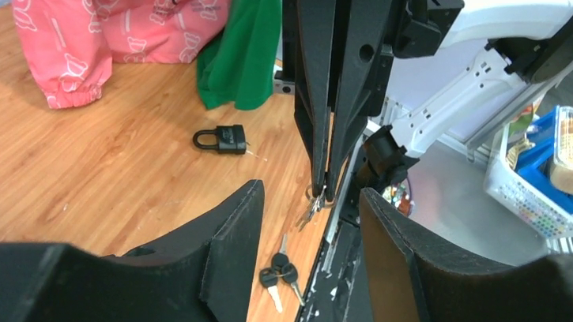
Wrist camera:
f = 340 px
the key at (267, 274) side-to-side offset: 6.7 cm left
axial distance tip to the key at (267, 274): 9.4 cm
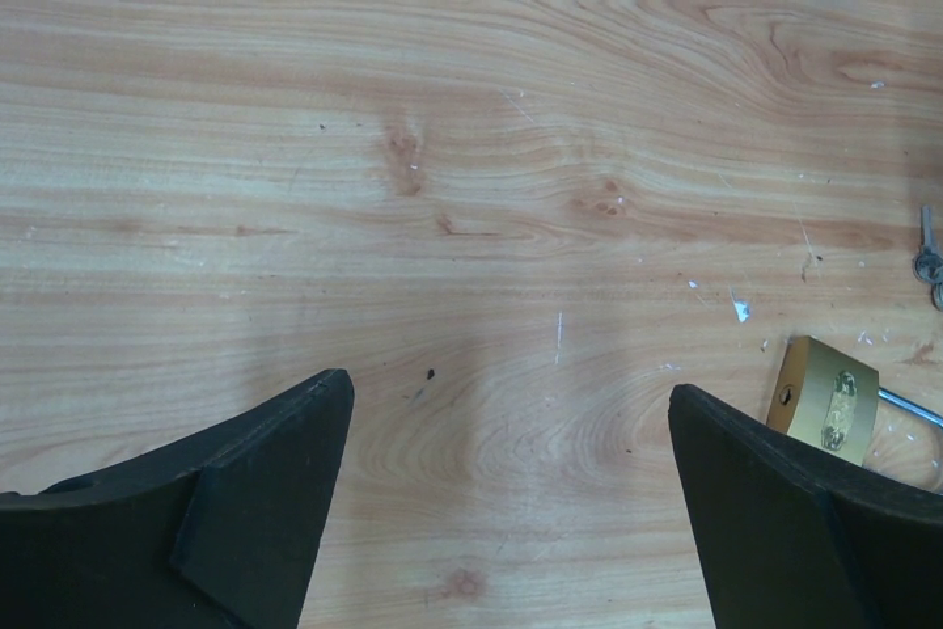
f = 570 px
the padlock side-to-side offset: 14.4 cm right
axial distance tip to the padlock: 5.9 cm
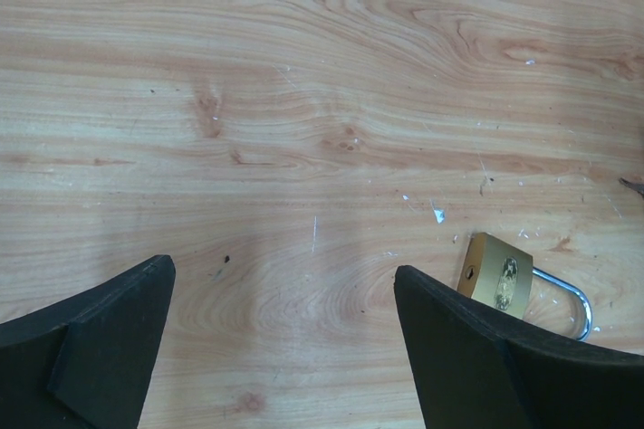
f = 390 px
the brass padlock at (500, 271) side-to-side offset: 14.4 cm right
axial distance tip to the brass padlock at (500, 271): 6.3 cm
